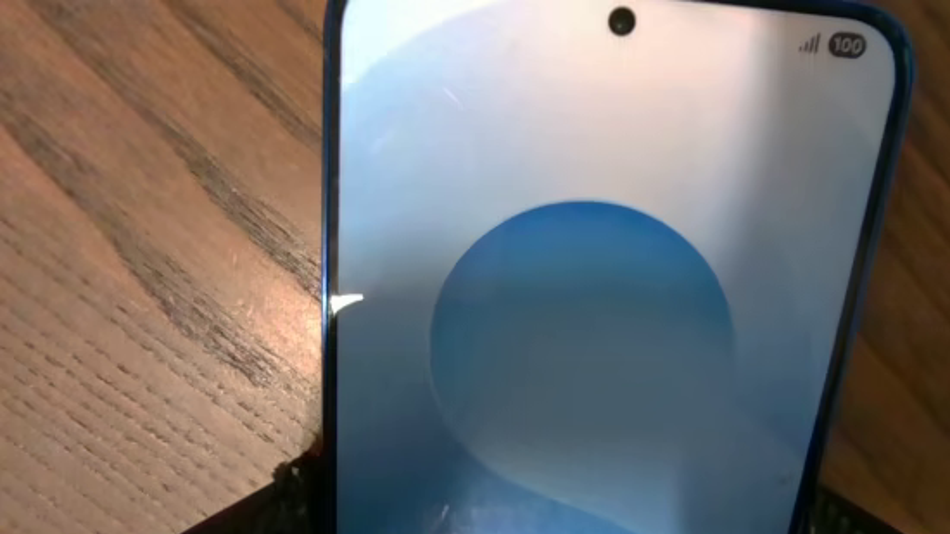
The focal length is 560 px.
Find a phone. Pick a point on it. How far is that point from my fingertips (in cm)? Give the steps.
Where the fingertips would meet: pixel (551, 510), depth ≈ 9.5 cm
Phone: pixel (612, 161), depth ≈ 7.3 cm
Ahead = object depth - fingertip depth = 7.3 - 9.5 = -2.2 cm
Right of the fingertips ≈ 0.8 cm
Down from the fingertips ≈ -5.3 cm
Distance = sqrt(ahead^2 + right^2 + down^2) = sqrt((-2.2)^2 + 0.8^2 + (-5.3)^2) = 5.8 cm
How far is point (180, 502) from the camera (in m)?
0.097
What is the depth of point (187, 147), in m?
0.082
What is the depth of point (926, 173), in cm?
8.3
